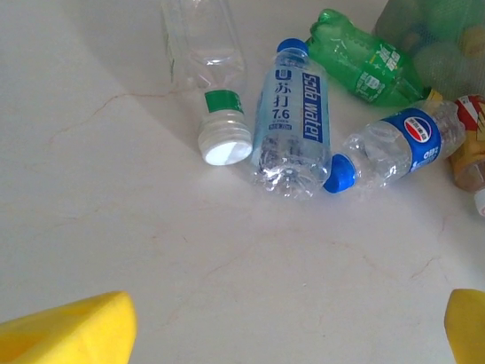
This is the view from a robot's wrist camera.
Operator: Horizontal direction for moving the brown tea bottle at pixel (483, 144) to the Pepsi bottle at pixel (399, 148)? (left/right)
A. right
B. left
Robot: B
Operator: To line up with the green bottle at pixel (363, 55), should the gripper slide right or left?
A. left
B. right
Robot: B
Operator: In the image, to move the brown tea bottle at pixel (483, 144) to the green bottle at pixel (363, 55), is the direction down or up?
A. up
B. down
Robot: A
